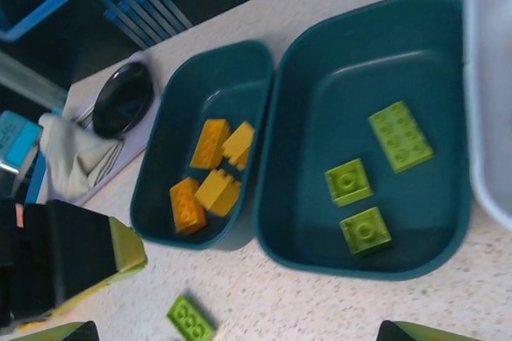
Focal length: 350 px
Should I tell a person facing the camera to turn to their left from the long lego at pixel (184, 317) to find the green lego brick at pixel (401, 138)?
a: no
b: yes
b: yes
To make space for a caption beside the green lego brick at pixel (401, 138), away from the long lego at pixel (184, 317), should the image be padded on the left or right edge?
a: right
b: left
a: right
